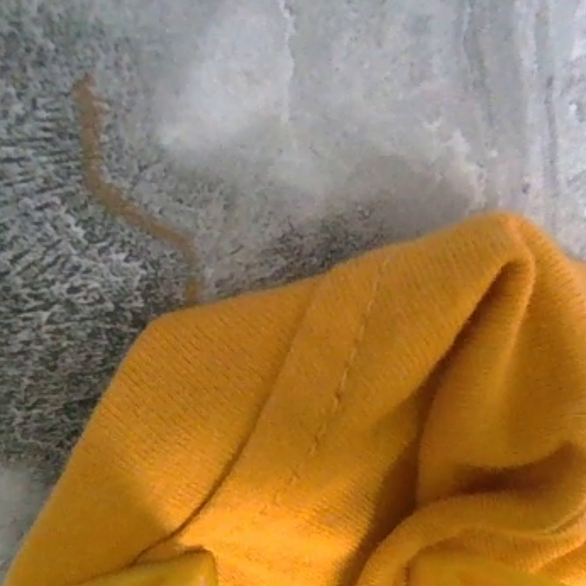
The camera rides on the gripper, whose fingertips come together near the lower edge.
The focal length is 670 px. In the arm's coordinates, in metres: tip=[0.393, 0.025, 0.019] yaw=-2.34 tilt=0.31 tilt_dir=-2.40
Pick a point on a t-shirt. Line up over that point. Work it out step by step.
T-shirt: pixel (458, 402)
Spot straight below the gripper: (305, 582)
Gap right in the picture ≈ 0.015 m
Gap up in the picture ≈ 0.032 m
Picture right, in the arm's axes = (cos(yaw), sin(yaw)) = (cos(-2.34), sin(-2.34)) = (-0.696, -0.718)
Picture up, in the arm's axes = (-sin(yaw), cos(yaw)) = (0.718, -0.696)
Move = gap right × picture right + gap up × picture up = 0.015 × (-0.696, -0.718) + 0.032 × (0.718, -0.696) = (0.013, -0.033) m
Goal = tip + move = (0.393, 0.025) + (0.013, -0.033) = (0.406, -0.008) m
Distance to move = √(0.013² + (-0.033)²) = 0.035 m
Lined up already (within 0.02 m)? 0.035 ≥ 0.02, so no
